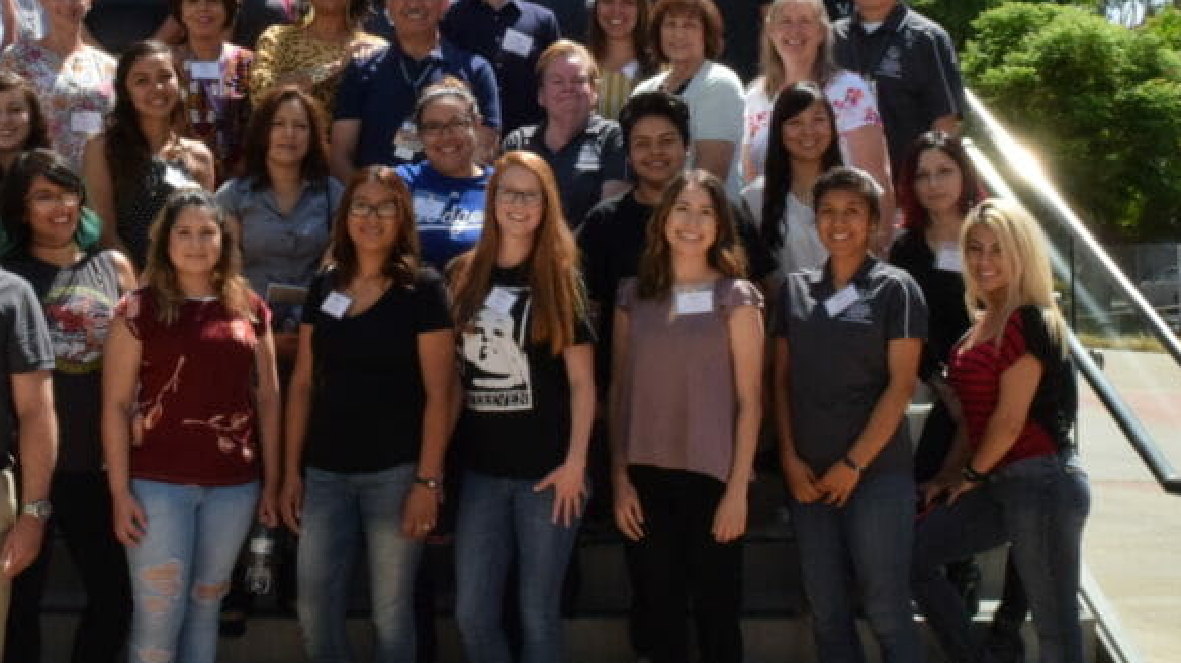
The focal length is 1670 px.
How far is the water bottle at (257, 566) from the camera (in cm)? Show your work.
Edge pixels: (260, 527), (258, 598)
Actual span ≈ 20.7 cm
Span in the image = √((260 - 258)² + (598 - 527)²) = 71 px
Distance = focal length × actual span / span in the image = 1670 × 20.7 / 71 = 486.9 cm
